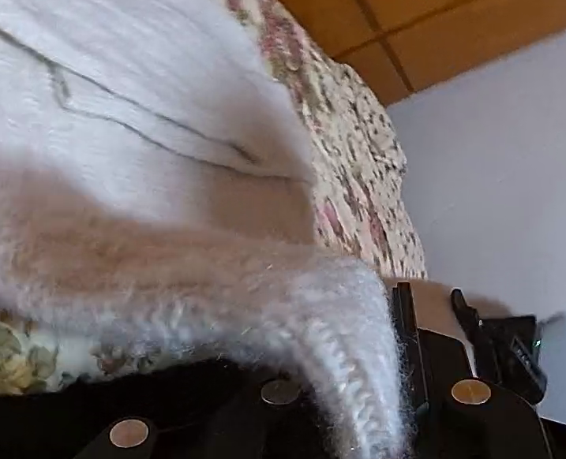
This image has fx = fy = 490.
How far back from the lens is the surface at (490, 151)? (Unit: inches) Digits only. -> 49.0
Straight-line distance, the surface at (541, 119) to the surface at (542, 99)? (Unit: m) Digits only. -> 0.061
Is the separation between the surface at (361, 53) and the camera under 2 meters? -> Yes.
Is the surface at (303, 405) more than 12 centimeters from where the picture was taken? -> No.
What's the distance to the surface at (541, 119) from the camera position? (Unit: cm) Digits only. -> 117.8
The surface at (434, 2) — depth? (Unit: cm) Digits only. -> 98.7
